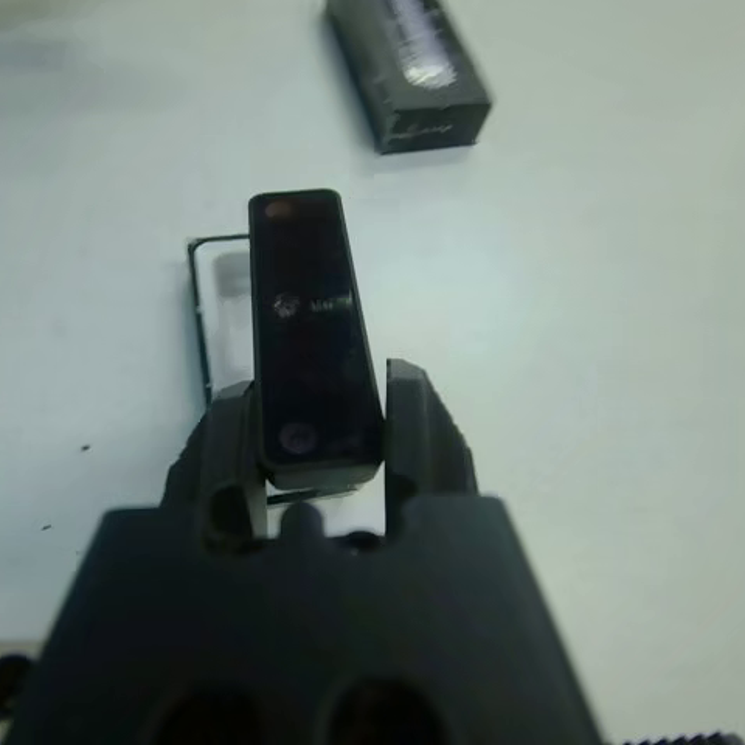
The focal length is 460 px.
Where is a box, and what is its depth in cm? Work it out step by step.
Position in the image: (421, 89)
Opposite edges: (357, 88), (463, 48)
Apparent span = sqrt((463 - 357)^2 + (88 - 48)^2) = 113 px
True span ≈ 5.4 cm
Depth = focal length * true span / apparent span = 460 * 5.4 / 113 = 22.0 cm
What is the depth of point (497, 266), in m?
0.216
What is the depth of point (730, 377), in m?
0.210
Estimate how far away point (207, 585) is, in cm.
5.3
